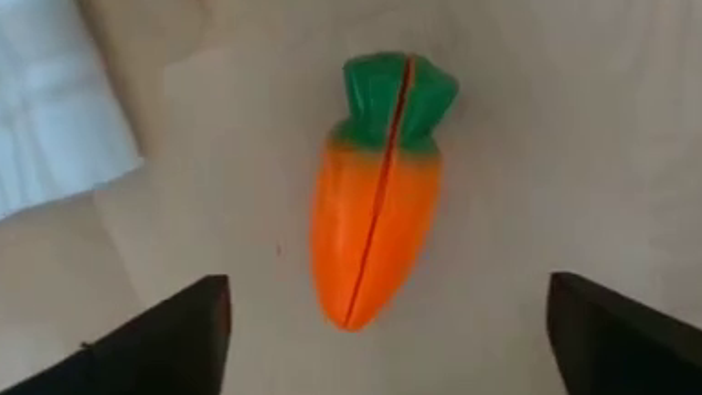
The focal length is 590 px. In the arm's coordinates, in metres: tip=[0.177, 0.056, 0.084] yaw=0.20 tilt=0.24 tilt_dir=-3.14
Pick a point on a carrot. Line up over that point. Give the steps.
Carrot: pixel (377, 213)
Where the gripper would land: (418, 202)
Offset right in the image ≈ -0.011 m
Offset up in the image ≈ -0.003 m
Image right, in the arm's axes = (cos(yaw), sin(yaw)) = (cos(0.20), sin(0.20)) = (0.980, 0.199)
Image up, in the arm's axes = (-sin(yaw), cos(yaw)) = (-0.199, 0.980)
Move = offset right · image right + offset up · image up = -0.011 · (0.980, 0.199) + (-0.003) · (-0.199, 0.980) = (-0.010, -0.005) m
New position = tip + move = (0.177, 0.056) + (-0.010, -0.005) = (0.167, 0.051) m
Length of the move = √((-0.010)² + (-0.005)²) = 0.011 m
Lined up before moving (within 0.02 m)? 0.011 < 0.02, so yes
